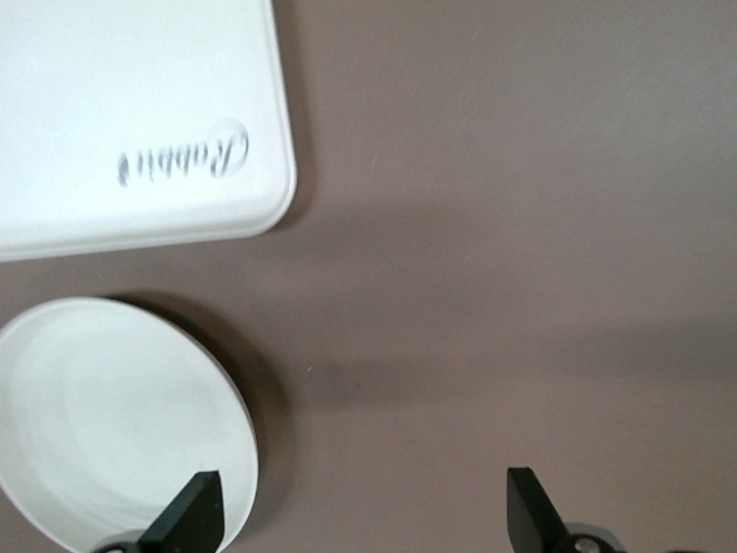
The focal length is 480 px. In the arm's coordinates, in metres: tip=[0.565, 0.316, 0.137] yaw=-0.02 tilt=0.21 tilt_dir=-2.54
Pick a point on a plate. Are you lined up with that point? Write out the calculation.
Plate: pixel (109, 426)
Going straight down, the gripper lands at: (416, 345)
Offset right in the picture ≈ -0.222 m
Offset up in the picture ≈ -0.069 m
Picture right, in the arm's axes = (cos(yaw), sin(yaw)) = (cos(-0.02), sin(-0.02)) = (1.000, -0.020)
Picture up, in the arm's axes = (-sin(yaw), cos(yaw)) = (0.020, 1.000)
Move = offset right × picture right + offset up × picture up = -0.222 × (1.000, -0.020) + (-0.069) × (0.020, 1.000) = (-0.223, -0.065) m
Goal = tip + move = (0.565, 0.316) + (-0.223, -0.065) = (0.342, 0.251) m
Distance to move = √((-0.223)² + (-0.065)²) = 0.232 m
Lined up (within 0.02 m)? 0.232 ≥ 0.02, so no
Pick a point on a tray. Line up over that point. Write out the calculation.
Tray: pixel (121, 112)
Going straight down, the gripper lands at: (416, 345)
Offset right in the picture ≈ -0.175 m
Offset up in the picture ≈ 0.140 m
Picture right, in the arm's axes = (cos(yaw), sin(yaw)) = (cos(-0.02), sin(-0.02)) = (1.000, -0.020)
Picture up, in the arm's axes = (-sin(yaw), cos(yaw)) = (0.020, 1.000)
Move = offset right × picture right + offset up × picture up = -0.175 × (1.000, -0.020) + 0.140 × (0.020, 1.000) = (-0.172, 0.144) m
Goal = tip + move = (0.565, 0.316) + (-0.172, 0.144) = (0.393, 0.460) m
Distance to move = √((-0.172)² + 0.144²) = 0.224 m
Lined up before moving (within 0.02 m)? 0.224 ≥ 0.02, so no
